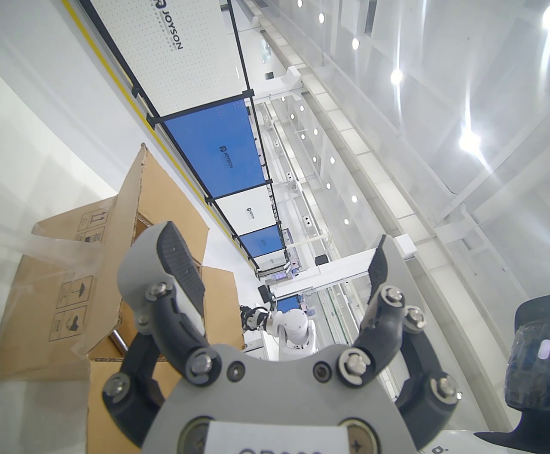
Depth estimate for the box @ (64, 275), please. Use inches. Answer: The camera is 9.9 inches from the box @ (64, 275).
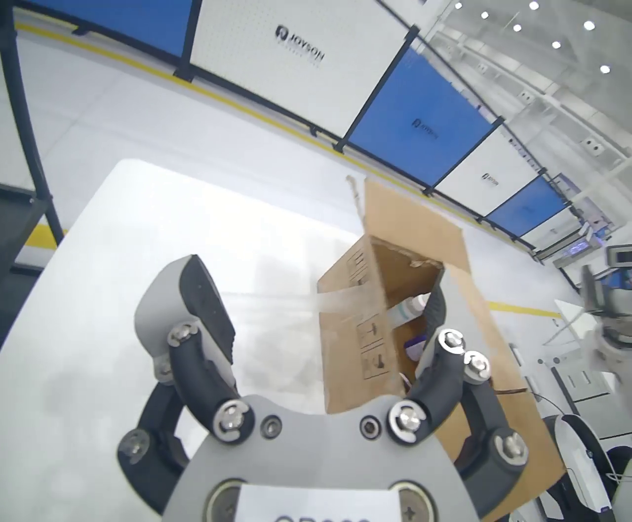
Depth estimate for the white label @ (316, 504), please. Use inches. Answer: The camera is 1.8 inches from the white label @ (316, 504).
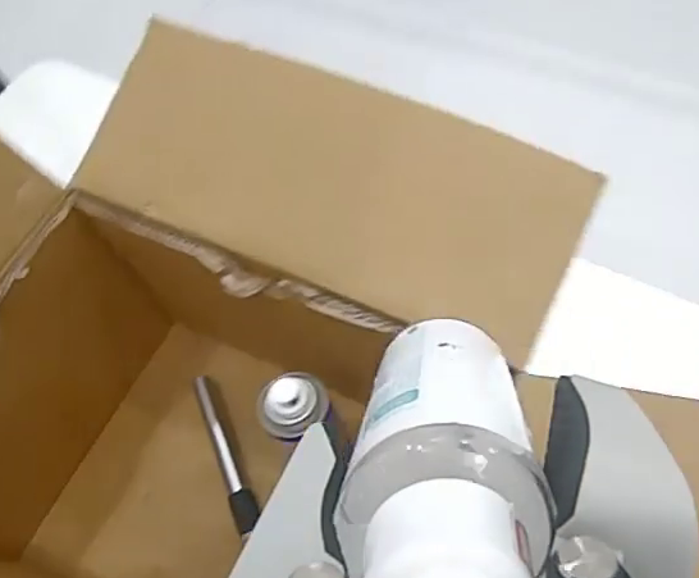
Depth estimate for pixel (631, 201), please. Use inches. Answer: The camera is 49.9 inches from pixel (631, 201).
